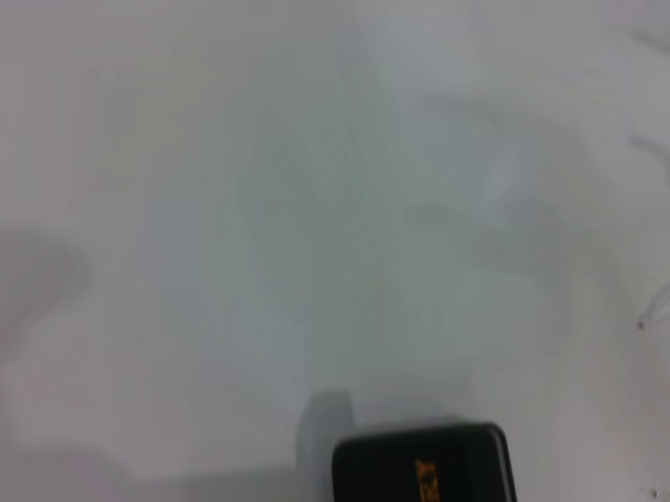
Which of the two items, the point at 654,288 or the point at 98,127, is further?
the point at 654,288

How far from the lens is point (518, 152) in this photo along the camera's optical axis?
13.27 inches

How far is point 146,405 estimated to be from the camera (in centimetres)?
25.1

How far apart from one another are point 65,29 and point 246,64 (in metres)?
0.082

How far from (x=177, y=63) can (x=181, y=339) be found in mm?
131

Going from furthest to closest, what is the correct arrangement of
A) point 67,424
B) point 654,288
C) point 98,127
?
point 654,288 > point 98,127 > point 67,424

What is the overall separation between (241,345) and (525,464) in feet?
0.449

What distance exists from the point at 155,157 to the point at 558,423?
0.219 meters

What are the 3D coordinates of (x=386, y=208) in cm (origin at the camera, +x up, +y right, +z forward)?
(2.2, 2.8, 30.6)

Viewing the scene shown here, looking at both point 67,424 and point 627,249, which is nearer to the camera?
point 67,424

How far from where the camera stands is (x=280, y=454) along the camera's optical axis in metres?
0.259

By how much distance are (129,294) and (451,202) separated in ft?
0.521

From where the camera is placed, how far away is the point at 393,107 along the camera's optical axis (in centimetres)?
32.5

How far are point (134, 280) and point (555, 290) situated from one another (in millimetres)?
200

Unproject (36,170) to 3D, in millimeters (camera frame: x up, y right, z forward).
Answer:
(35, -121, 267)

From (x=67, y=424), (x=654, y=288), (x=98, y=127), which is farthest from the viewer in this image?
(x=654, y=288)

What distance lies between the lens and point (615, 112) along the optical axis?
0.363 metres

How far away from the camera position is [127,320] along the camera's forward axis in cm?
25.9

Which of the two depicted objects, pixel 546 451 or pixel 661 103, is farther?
pixel 661 103

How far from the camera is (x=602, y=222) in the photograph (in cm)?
33.9

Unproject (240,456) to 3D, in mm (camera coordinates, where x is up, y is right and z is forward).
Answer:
(-80, -35, 254)

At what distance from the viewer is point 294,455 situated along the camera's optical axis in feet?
0.853

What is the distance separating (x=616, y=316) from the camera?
32.3 centimetres
